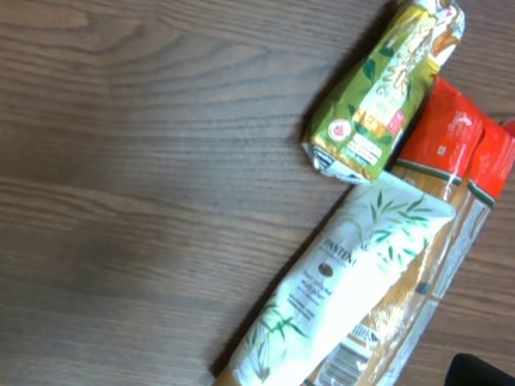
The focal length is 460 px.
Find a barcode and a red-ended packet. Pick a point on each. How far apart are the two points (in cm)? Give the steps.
Barcode: at (344, 364), depth ≈ 32.7 cm
Red-ended packet: at (460, 155), depth ≈ 30.8 cm
Gap across the image ≈ 16.5 cm
Depth gap = 32.7 − 30.8 = 1.9 cm
Total distance = √(gap across the image² + depth gap²) = √(16.5² + 1.9²) = 16.6 cm
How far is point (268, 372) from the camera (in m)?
0.33
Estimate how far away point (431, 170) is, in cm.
31.3
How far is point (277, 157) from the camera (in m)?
0.34
